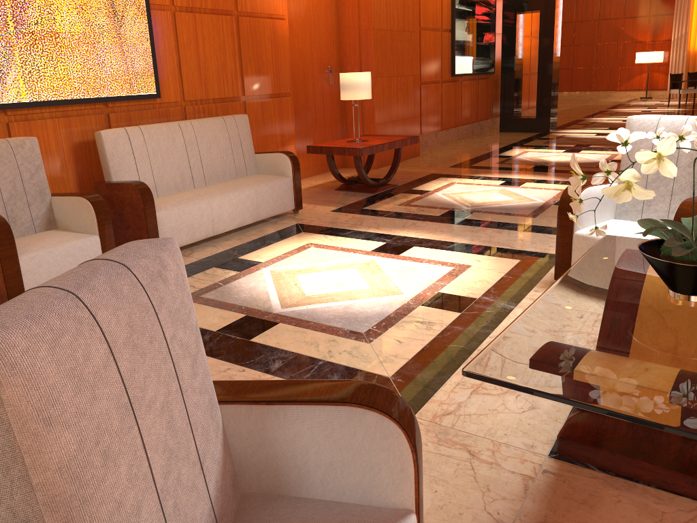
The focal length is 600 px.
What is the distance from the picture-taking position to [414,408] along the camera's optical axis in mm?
2349

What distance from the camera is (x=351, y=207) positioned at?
232 inches

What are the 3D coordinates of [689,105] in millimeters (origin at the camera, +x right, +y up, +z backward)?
(9473, 3673, -16771)

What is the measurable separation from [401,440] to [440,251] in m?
3.14

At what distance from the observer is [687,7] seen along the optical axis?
63.5 ft

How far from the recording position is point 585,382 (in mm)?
1528

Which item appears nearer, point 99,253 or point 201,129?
point 99,253

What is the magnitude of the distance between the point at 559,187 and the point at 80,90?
4.68 meters

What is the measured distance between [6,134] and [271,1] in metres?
3.12

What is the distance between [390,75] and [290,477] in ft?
24.2

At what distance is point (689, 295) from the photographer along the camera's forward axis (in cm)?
200

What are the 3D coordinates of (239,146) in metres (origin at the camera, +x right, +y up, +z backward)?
(-1.00, 0.84, -5.54)

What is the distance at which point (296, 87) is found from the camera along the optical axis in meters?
7.31

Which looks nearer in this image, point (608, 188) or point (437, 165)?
point (608, 188)

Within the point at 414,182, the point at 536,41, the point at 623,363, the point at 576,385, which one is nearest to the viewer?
the point at 576,385

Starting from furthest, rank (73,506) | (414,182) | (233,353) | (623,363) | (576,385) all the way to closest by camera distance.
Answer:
(414,182)
(233,353)
(623,363)
(576,385)
(73,506)

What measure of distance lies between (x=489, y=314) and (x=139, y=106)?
3428mm

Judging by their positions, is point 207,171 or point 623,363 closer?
point 623,363

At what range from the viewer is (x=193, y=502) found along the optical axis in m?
1.13

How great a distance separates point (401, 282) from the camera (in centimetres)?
376

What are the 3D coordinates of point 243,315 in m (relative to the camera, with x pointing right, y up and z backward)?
(-0.58, -0.43, -3.34)

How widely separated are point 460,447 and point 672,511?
25.8 inches

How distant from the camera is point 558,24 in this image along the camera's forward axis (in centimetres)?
1120
